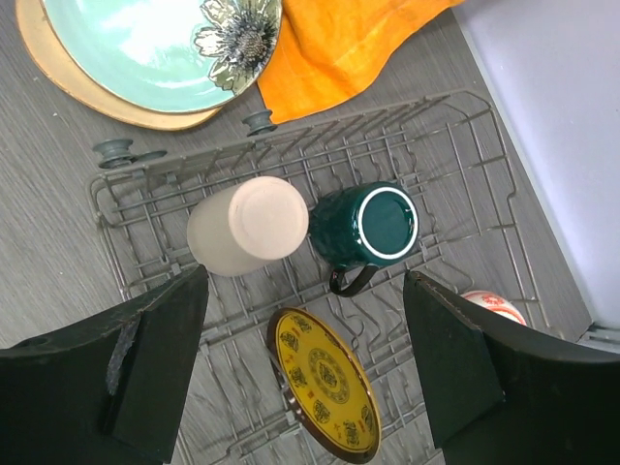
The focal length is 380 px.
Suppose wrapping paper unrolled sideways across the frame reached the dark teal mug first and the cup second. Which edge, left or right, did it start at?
Right.

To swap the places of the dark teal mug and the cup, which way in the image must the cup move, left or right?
Right.

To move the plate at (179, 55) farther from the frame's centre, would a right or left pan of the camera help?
Right.

